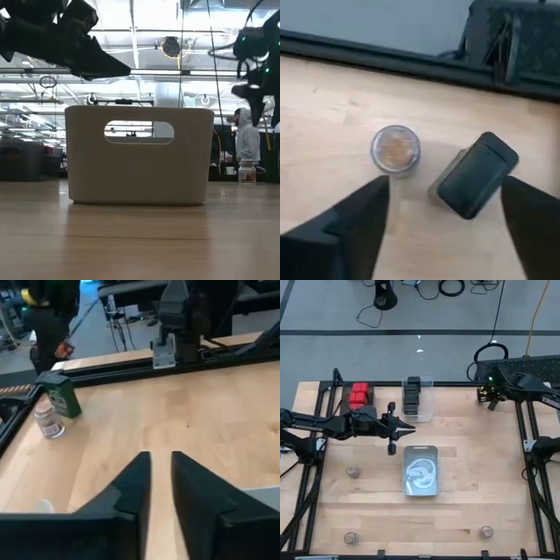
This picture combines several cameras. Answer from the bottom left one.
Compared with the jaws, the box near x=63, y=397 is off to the left.
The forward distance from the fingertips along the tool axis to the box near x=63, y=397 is 36.5 cm.
